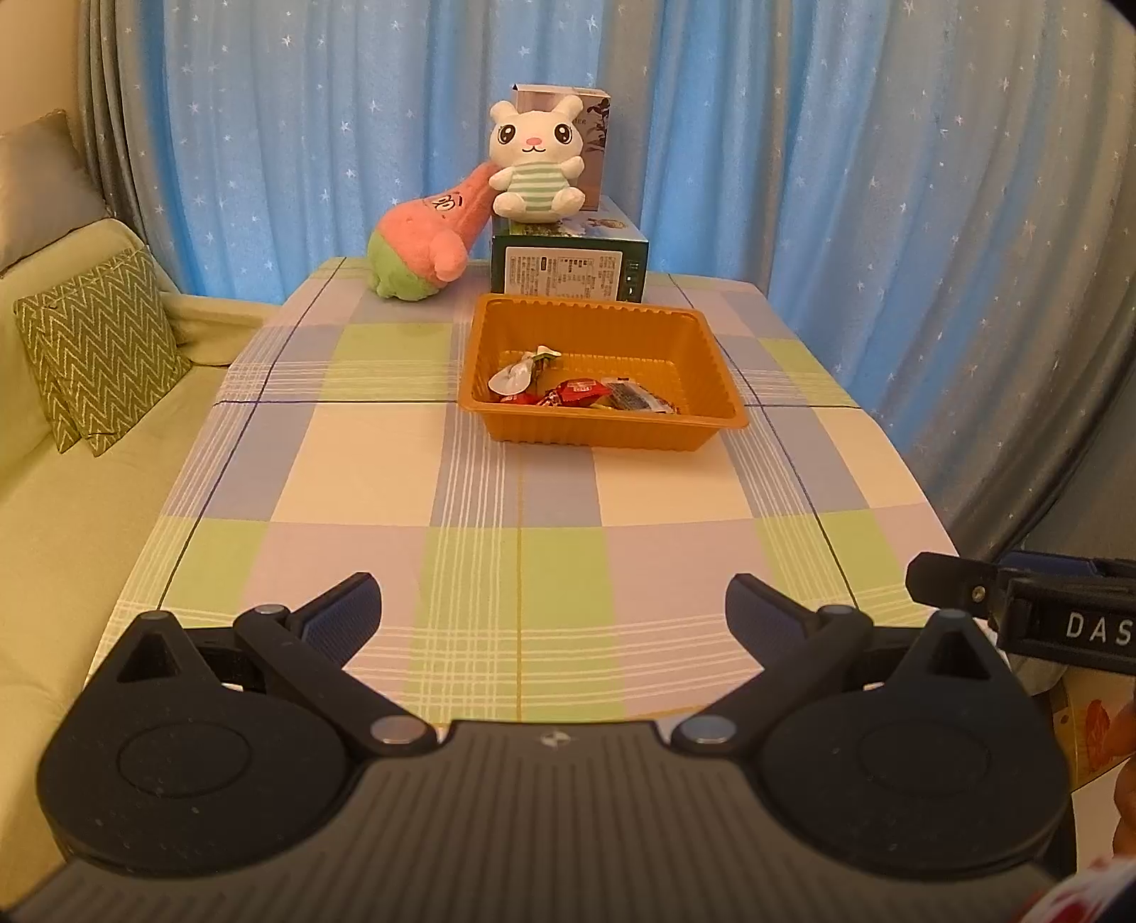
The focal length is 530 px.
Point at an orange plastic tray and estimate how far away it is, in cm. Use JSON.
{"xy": [717, 363], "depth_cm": 54.7}
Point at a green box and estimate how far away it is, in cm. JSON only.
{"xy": [568, 267], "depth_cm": 65.9}
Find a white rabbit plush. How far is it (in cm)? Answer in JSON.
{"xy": [535, 162], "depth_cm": 60.7}
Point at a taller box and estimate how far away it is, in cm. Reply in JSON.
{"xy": [591, 141], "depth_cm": 67.1}
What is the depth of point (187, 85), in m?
0.82
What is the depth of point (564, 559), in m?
0.42
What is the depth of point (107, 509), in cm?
77.2
